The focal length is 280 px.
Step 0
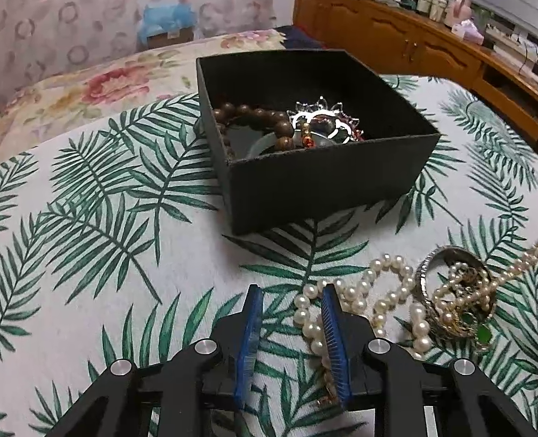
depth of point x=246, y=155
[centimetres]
19.8cm
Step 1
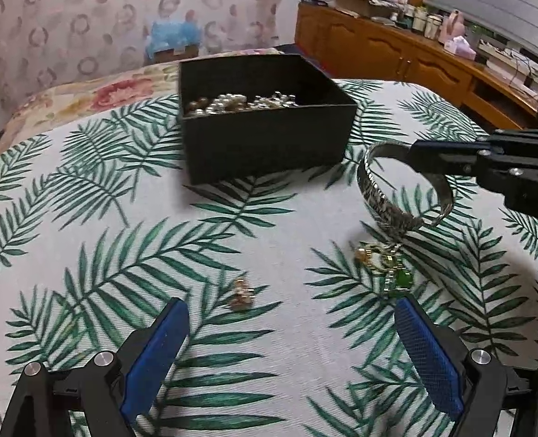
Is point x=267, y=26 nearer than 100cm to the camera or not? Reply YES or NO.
NO
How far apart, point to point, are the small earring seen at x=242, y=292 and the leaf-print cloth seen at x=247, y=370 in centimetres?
4.1cm
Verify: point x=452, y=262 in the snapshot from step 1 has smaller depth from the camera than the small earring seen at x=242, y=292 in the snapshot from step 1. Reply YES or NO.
NO
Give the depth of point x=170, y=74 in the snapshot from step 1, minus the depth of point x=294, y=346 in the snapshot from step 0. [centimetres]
93.0cm
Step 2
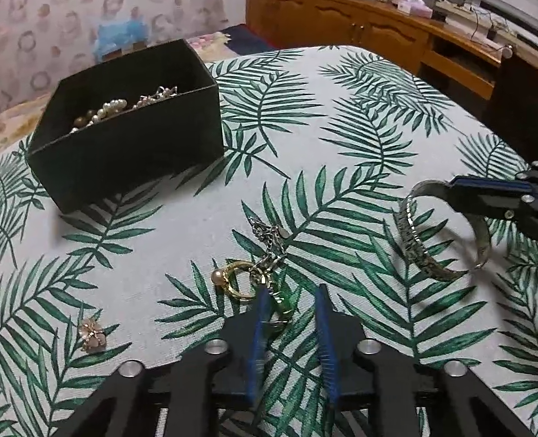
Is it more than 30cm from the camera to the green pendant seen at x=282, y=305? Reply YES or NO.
NO
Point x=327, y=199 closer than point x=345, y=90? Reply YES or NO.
YES
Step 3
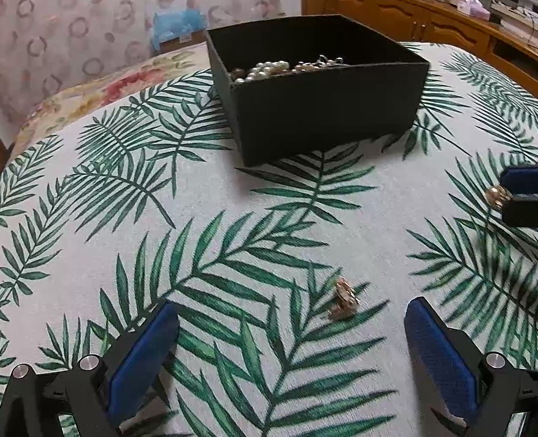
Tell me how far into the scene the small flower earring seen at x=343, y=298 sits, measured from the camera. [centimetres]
11.0cm
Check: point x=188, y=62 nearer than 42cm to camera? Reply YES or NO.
NO
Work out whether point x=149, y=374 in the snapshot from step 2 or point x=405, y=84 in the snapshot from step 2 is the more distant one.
Point x=405, y=84 in the snapshot from step 2
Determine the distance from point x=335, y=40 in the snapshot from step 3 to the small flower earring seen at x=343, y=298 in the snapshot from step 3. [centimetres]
23.1cm
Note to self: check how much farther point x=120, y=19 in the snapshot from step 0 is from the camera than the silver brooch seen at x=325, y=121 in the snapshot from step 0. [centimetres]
109.1cm
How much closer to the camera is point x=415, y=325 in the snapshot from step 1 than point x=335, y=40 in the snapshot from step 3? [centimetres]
13.6cm
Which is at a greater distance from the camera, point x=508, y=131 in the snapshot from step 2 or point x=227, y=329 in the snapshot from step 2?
Point x=508, y=131 in the snapshot from step 2
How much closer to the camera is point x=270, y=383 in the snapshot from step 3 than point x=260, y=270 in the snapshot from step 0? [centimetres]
5.0cm
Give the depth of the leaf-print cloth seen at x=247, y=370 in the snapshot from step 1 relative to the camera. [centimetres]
12.3cm
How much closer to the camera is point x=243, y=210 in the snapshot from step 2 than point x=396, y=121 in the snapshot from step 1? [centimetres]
12.8cm
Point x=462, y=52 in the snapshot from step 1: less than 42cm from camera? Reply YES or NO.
NO
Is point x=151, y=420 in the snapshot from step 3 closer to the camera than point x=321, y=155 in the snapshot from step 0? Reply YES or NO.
YES
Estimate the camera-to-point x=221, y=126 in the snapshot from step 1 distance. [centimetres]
17.2cm
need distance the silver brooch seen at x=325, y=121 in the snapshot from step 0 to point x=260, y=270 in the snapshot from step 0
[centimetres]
12.9cm
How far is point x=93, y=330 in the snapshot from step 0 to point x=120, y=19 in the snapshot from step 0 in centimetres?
198.4cm
